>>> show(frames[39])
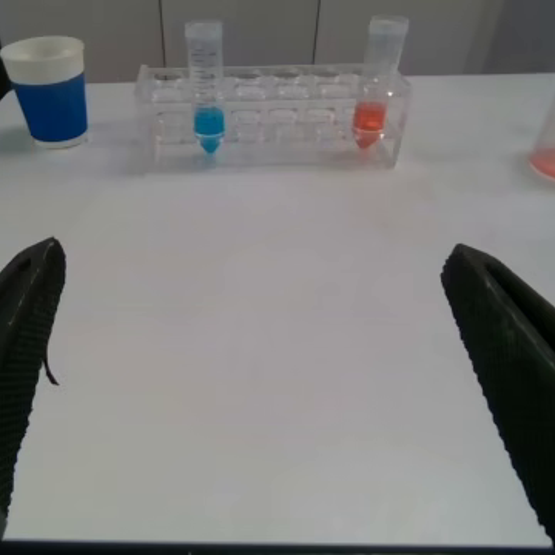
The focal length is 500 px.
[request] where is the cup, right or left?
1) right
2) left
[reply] 2
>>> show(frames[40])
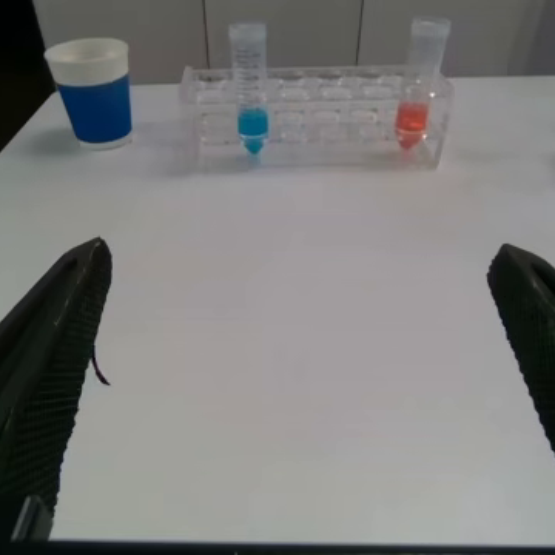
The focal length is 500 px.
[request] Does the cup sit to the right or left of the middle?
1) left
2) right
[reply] 1
